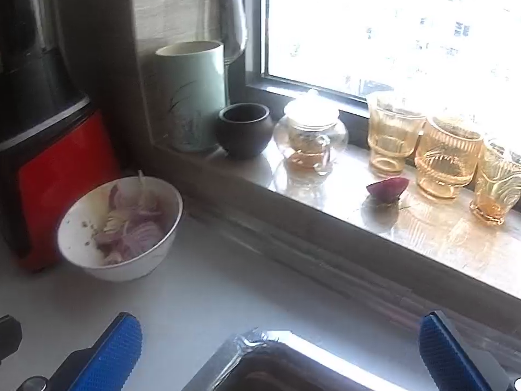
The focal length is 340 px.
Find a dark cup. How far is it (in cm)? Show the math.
Pixel: (245, 126)
Edge pixels: (215, 130), (272, 130)
Size in the image = 272 - 215 = 57 px
Physical size ~ 6.9 cm
Distance from the camera = focal length * physical size / size in the image = 340 * 6.9 / 57 = 41.2 cm
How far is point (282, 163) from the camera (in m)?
0.420
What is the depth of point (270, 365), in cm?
35.1
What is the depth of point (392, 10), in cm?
37.6
